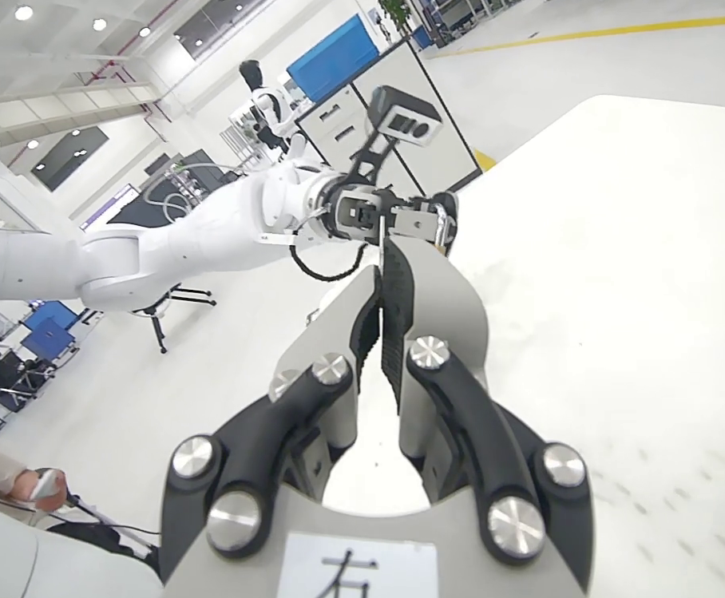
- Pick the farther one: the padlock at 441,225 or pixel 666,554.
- Looks like the padlock at 441,225.
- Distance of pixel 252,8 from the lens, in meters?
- 5.778 meters, roughly.
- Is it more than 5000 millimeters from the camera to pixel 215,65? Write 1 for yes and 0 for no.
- 1
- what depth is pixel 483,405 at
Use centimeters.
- Pixel 483,405 sits about 7.9 centimeters away.
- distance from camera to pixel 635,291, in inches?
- 12.5 inches.
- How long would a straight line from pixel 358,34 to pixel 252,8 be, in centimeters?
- roughly 527.0 centimeters
